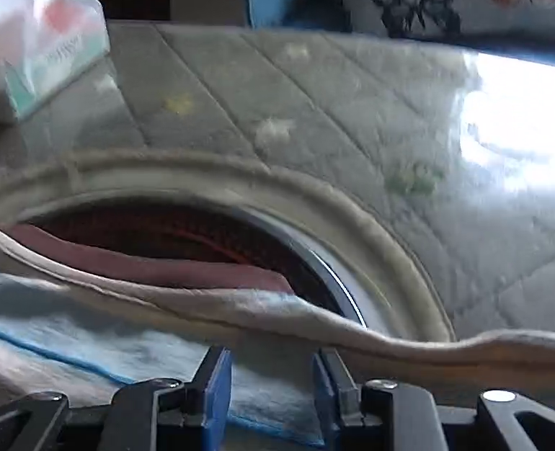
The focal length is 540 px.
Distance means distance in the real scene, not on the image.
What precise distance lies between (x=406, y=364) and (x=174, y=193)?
167 millimetres

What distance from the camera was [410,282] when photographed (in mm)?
221

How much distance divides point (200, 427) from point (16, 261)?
175mm

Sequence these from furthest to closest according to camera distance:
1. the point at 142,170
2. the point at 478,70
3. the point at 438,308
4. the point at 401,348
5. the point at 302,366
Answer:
the point at 478,70 > the point at 142,170 > the point at 438,308 > the point at 302,366 > the point at 401,348

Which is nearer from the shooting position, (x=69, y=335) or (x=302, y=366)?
(x=302, y=366)

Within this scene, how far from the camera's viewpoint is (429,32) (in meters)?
1.179

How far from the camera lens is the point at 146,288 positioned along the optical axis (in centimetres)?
21.7

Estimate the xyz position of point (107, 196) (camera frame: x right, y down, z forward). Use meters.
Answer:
(-0.094, -0.016, 0.286)

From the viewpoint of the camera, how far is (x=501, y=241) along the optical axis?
0.234 metres

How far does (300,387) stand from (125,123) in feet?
0.766

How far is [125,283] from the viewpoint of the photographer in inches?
8.68

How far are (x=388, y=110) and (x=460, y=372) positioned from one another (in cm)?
20.9

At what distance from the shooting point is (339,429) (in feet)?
0.297

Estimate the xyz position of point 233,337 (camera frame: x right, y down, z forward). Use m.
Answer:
(-0.016, 0.042, 0.198)

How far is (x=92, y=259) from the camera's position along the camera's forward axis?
24.3 cm

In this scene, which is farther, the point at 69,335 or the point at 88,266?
the point at 88,266

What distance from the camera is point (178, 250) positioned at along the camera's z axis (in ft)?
0.822
